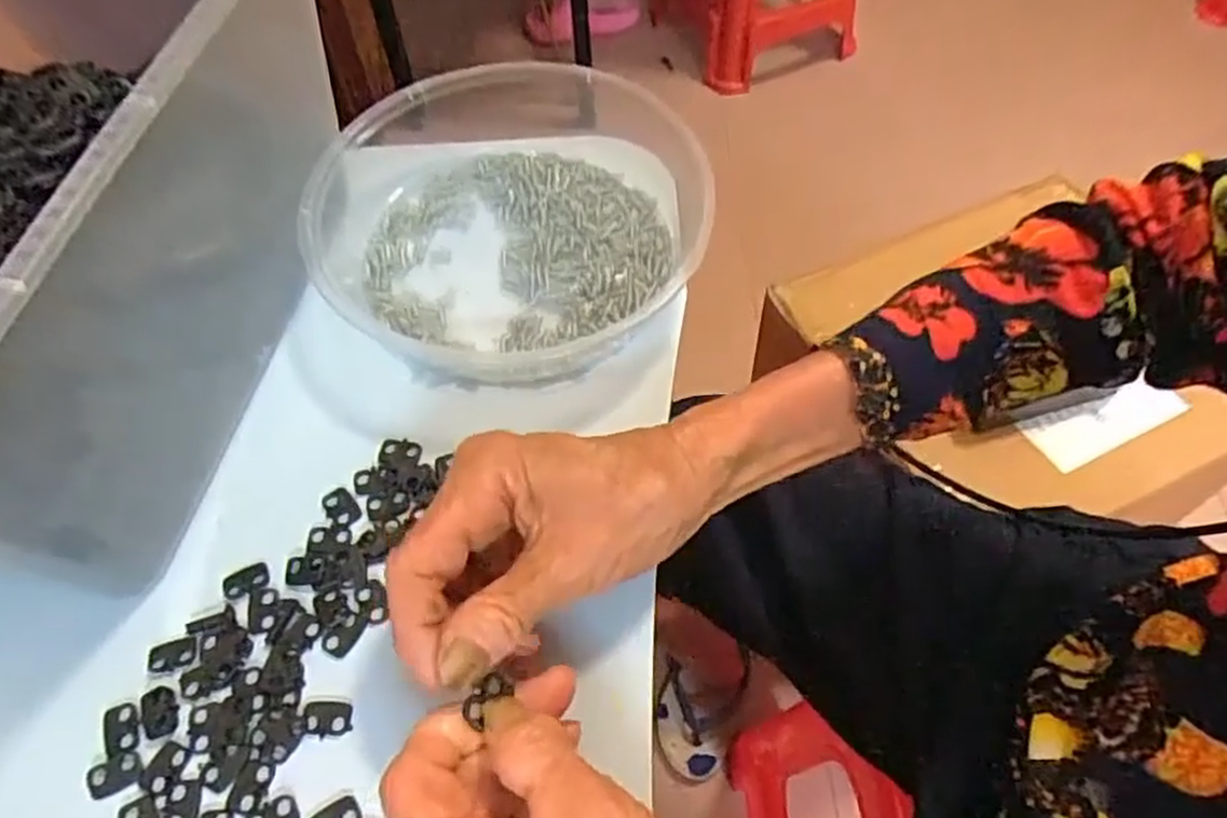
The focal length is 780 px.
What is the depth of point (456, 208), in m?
0.36
